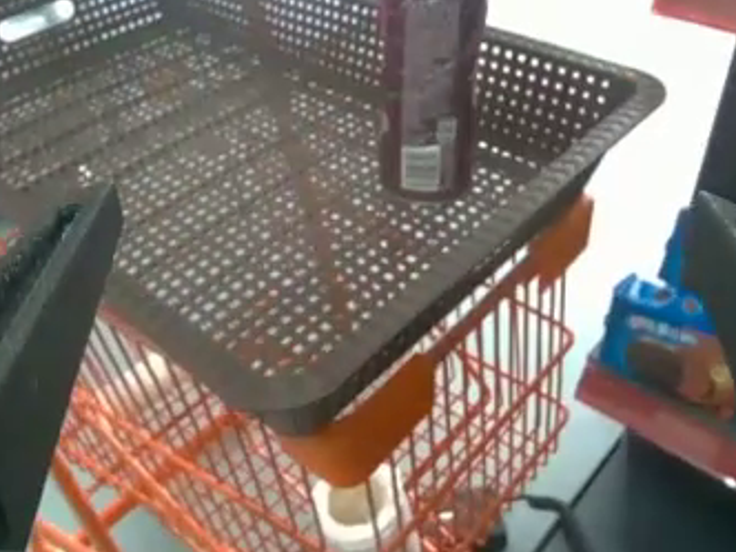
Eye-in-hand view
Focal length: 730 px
[request] What's the camera depth reading for the cart basket @ (14, 69)? I need it in mm. Roughly is fine. Number only.
[reply] 637
[request] How far back from the lens is the canister @ (435, 36)? I need it in mm. Roughly is fine. Number only.
[reply] 416
[request] Which is nearer in depth, pixel (331, 473) or pixel (491, 198)?
[reply] pixel (331, 473)
[request] How much is the distance from pixel (491, 198) to the cart basket @ (14, 69)? I need it in mm. Roughly is fine. Number only.
[reply] 445
[request] So how far is the canister @ (435, 36) from pixel (260, 269)? I need it in mm. Roughly is fine. Number only.
[reply] 178
[request] depth from camera for pixel (721, 395)
I need it in mm. Roughly is fine. Number only.
[reply] 688
